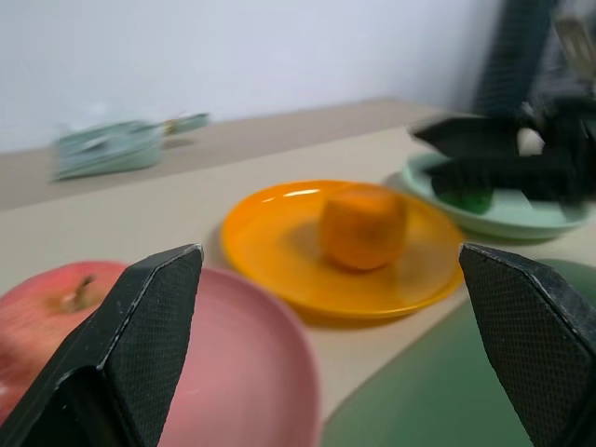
> Which one is less deep in the scene, the orange at <362, 227> or the yellow plate at <279, 250>?
a. the orange
b. the yellow plate
a.
> Which one is less deep in the scene, pixel <235, 257> or pixel <106, 121>?
a. pixel <106, 121>
b. pixel <235, 257>
b.
> Which one is less deep in the scene, pixel <175, 383> or pixel <486, 192>?
a. pixel <175, 383>
b. pixel <486, 192>
a.
> Which one is less deep in the scene, pixel <158, 317> or pixel <401, 374>?
a. pixel <158, 317>
b. pixel <401, 374>
a.
> Would you say pixel <118, 304> lies more than 1 inch from where the camera is?
a. Yes
b. No
a.
> Give the 3D distance separating the yellow plate at <279, 250> and the orange at <362, 227>.
a. 3.0 inches
b. 0.8 inches
c. 1.5 inches
d. 0.4 inches
a.
> How far is it from pixel <106, 121> over to pixel <175, 383>?
a. 21.9 inches
b. 12.7 inches
a.
